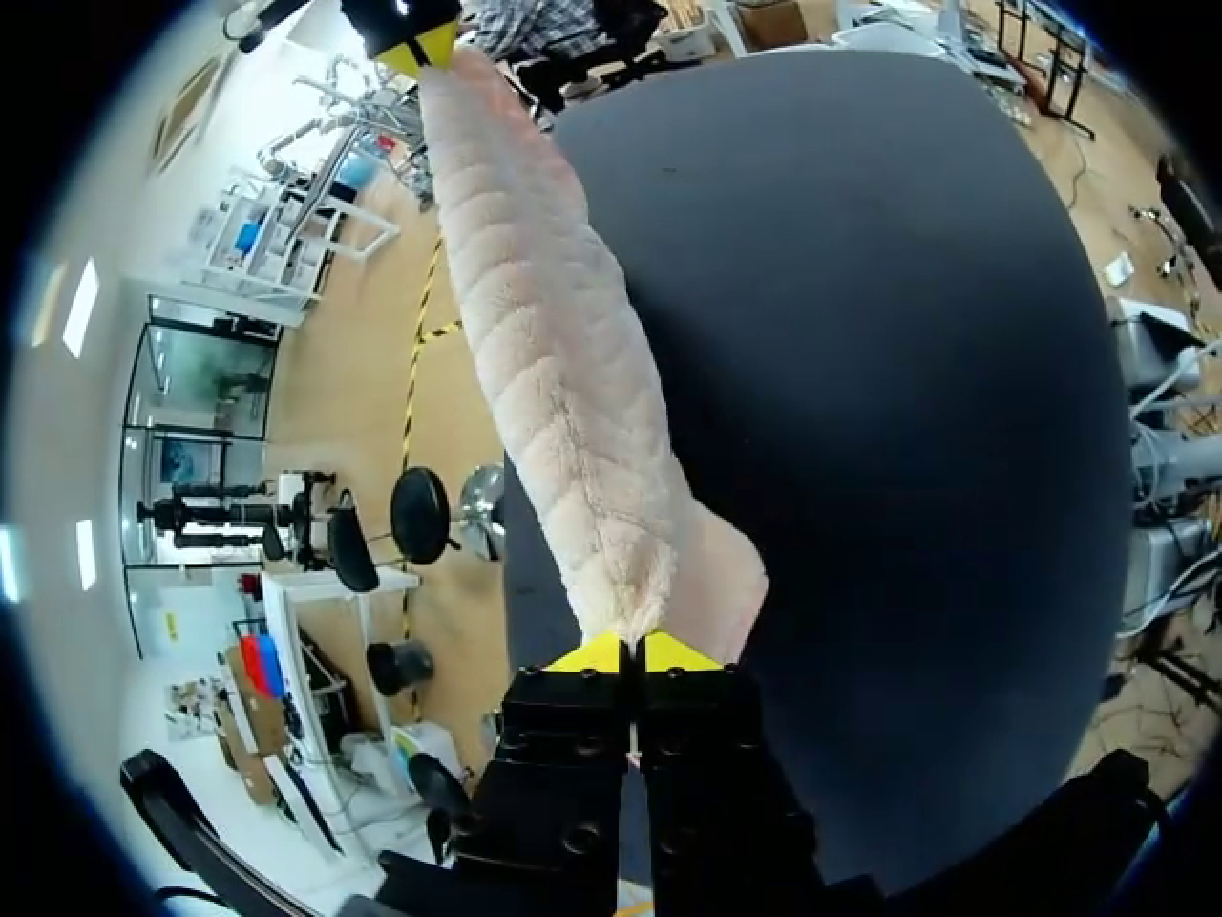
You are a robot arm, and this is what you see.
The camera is 339 millimeters above the work surface.
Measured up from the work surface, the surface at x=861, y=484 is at 0 millimeters.
